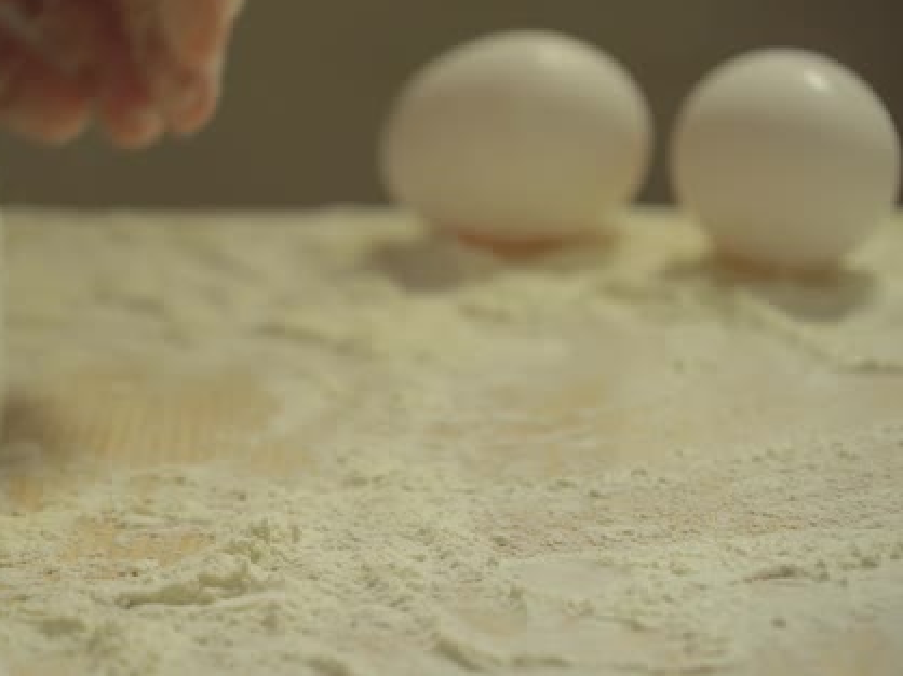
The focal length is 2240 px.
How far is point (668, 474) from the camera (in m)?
0.34
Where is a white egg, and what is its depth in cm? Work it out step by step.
Position in the image: (517, 139)
Endpoints: (381, 152), (651, 128)
Apparent size = sqrt((651 - 381)^2 + (152 - 128)^2) = 271 px
Real size: about 5.3 cm
Distance from the camera = focal length * real size / apparent size = 2240 * 5.3 / 271 = 43.8 cm
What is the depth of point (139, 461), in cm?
34.6
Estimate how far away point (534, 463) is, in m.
0.34
